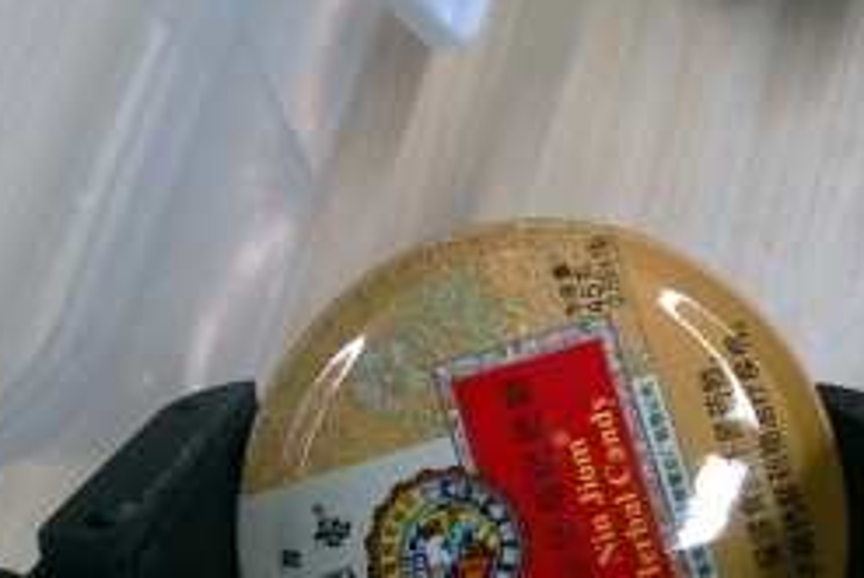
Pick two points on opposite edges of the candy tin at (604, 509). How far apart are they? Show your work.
Physical span ~ 6.5 cm
Opposite edges: (243, 509), (844, 509)
Apparent span = 844 - 243 = 601 px
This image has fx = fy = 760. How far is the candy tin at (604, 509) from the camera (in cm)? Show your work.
Depth = focal length * physical span / apparent span = 760 * 6.5 / 601 = 8.2 cm
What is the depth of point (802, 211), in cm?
22.9
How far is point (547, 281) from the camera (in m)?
0.082
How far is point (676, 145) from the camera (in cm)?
23.4
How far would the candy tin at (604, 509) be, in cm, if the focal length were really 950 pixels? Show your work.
Depth = focal length * physical span / apparent span = 950 * 6.5 / 601 = 10.3 cm
